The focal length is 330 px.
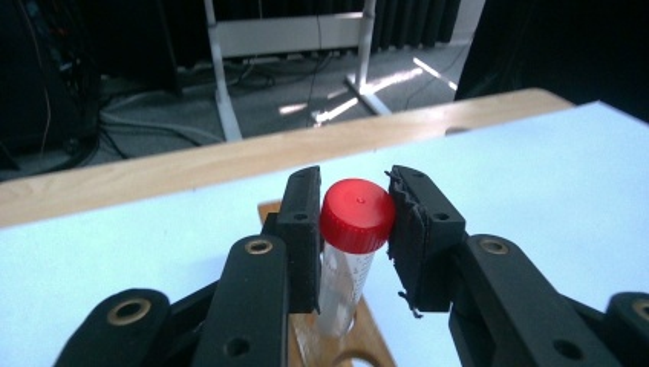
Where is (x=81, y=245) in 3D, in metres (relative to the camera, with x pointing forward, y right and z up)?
(0.266, -0.196, -0.050)

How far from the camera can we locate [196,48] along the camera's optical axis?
6.259 ft

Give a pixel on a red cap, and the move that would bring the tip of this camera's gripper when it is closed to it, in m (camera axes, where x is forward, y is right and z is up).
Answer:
(355, 214), offset (-0.023, -0.001, -0.001)

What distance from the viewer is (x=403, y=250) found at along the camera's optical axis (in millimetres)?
87

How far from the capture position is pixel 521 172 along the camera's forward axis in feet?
1.21

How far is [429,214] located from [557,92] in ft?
4.71

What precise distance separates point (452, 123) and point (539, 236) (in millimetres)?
228

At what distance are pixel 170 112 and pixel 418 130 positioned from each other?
147.4 centimetres

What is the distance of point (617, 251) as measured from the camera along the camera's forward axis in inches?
11.44

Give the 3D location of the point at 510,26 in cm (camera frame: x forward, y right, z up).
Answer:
(126.8, 71.4, 60.5)

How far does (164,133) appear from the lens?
4.849ft

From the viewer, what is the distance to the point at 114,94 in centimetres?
169.8

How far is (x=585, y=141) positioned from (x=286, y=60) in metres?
1.95

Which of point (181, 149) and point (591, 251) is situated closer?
point (591, 251)

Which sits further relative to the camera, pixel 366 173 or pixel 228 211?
pixel 366 173

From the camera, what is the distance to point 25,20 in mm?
926

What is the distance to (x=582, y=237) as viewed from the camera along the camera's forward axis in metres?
0.30

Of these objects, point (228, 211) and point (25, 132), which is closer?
point (228, 211)
